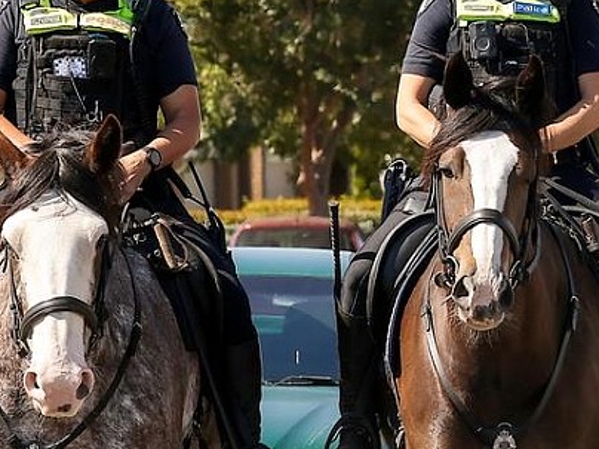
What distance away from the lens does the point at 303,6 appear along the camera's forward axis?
112 feet

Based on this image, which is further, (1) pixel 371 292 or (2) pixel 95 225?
(1) pixel 371 292

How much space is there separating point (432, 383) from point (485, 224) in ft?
2.71

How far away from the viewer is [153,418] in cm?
796

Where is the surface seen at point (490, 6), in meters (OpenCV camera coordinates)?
(0.66, -0.75, 9.05)

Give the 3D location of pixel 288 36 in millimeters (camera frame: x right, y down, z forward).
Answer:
(-140, -2390, 33393)

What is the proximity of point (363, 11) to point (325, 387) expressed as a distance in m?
22.7

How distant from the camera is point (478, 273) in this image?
765cm

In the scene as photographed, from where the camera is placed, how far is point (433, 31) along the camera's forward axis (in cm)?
914

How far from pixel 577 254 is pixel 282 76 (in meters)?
26.4

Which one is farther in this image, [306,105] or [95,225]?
[306,105]

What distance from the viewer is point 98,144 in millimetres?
7868

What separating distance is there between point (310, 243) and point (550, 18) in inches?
894

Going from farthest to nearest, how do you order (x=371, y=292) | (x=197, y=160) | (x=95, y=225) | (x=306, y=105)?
1. (x=197, y=160)
2. (x=306, y=105)
3. (x=371, y=292)
4. (x=95, y=225)

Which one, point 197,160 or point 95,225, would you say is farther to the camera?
point 197,160

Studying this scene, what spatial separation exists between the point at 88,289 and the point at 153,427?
682 mm

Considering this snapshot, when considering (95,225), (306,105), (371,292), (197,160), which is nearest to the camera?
(95,225)

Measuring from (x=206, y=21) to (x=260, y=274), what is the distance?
22.6m

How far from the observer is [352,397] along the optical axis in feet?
29.8

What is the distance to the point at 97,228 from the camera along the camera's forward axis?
7615mm

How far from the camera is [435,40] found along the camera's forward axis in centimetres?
915

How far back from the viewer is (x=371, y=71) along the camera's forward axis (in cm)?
3358

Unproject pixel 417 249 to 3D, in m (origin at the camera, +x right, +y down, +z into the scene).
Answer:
(0.40, 0.09, 8.91)
